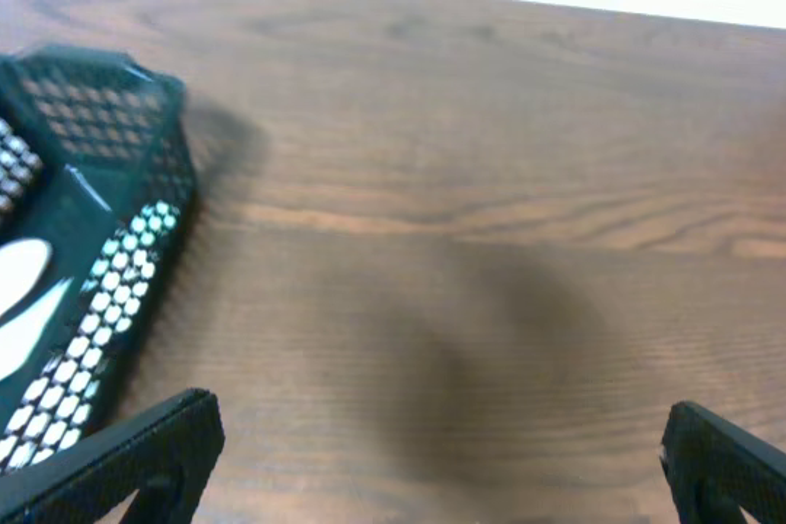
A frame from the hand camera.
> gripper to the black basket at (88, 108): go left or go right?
Left
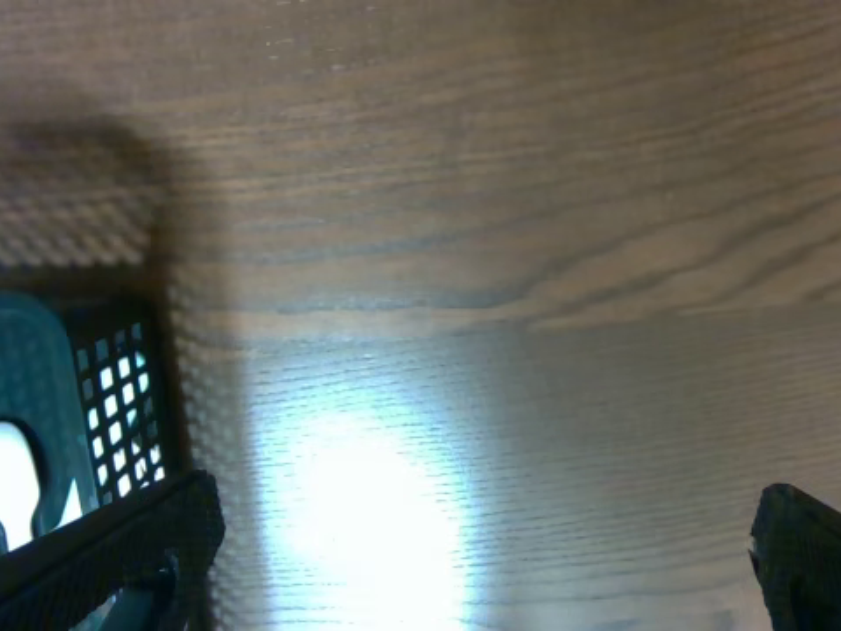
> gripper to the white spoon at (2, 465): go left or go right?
Left
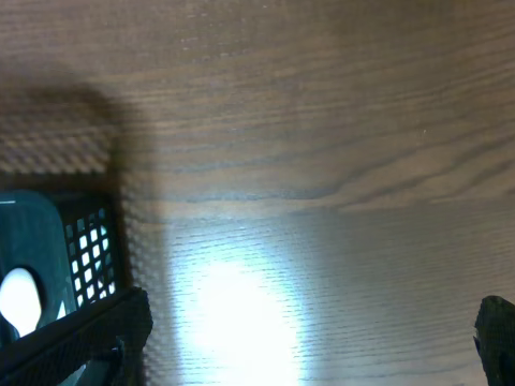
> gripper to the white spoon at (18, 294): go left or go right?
Left
